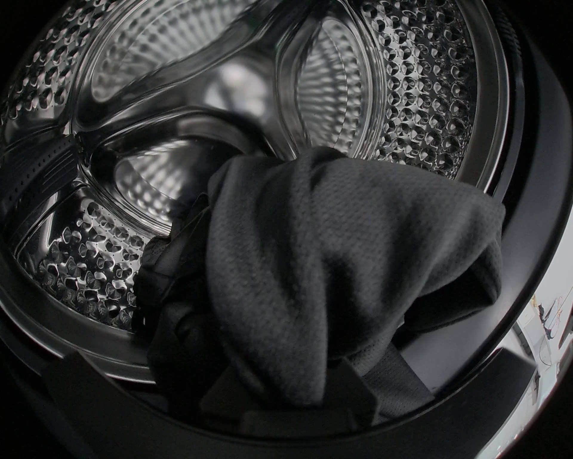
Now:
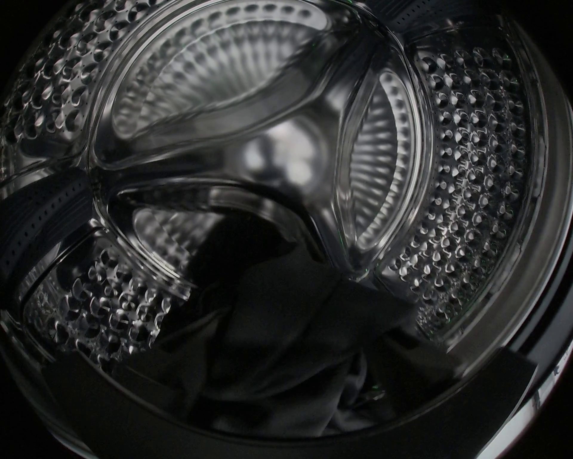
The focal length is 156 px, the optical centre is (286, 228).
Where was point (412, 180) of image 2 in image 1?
[367, 112]
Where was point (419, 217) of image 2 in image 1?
[377, 145]
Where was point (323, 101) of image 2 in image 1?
[263, 42]
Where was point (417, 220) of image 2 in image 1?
[376, 148]
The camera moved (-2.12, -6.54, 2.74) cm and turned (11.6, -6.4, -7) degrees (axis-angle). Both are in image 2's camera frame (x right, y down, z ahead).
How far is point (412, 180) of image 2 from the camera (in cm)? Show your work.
Match in image 1: (367, 112)
Lens distortion: too large to triangulate
Estimated depth ~ 23.1 cm
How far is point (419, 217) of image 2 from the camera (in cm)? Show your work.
Match in image 1: (377, 145)
Lens distortion: too large to triangulate
Estimated depth ~ 23.0 cm
